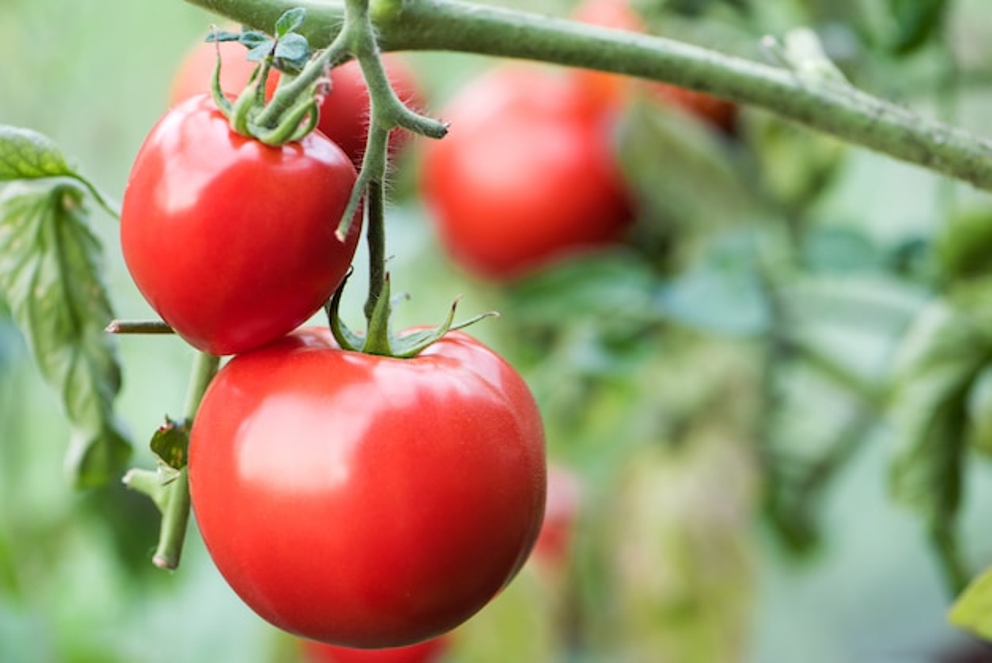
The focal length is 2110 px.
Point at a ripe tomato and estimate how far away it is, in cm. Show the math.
Position in the image: (366, 484)
Edge pixels: (192, 481), (544, 490)
Apparent size = sqrt((544 - 192)^2 + (490 - 481)^2) = 352 px
Actual size: about 7.2 cm
Depth = focal length * actual size / apparent size = 2110 * 7.2 / 352 = 43.2 cm
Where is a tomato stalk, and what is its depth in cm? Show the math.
Position in the image: (175, 476)
Edge pixels: (156, 565), (200, 352)
Apparent size = sqrt((200 - 156)^2 + (565 - 352)^2) = 217 px
Actual size: about 4.7 cm
Depth = focal length * actual size / apparent size = 2110 * 4.7 / 217 = 45.7 cm
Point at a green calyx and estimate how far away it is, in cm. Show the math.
Position in the image: (384, 332)
Edge pixels: (330, 325), (498, 314)
Apparent size = sqrt((498 - 330)^2 + (325 - 314)^2) = 168 px
Actual size: about 3.6 cm
Depth = focal length * actual size / apparent size = 2110 * 3.6 / 168 = 45.2 cm
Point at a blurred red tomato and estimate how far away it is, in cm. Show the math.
Position in the image: (335, 105)
Edge pixels: (179, 67), (420, 105)
Apparent size = sqrt((420 - 179)^2 + (105 - 67)^2) = 244 px
Actual size: about 5.9 cm
Depth = focal length * actual size / apparent size = 2110 * 5.9 / 244 = 51.0 cm
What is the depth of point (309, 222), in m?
0.420
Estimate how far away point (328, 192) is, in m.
0.421
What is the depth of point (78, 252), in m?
0.502
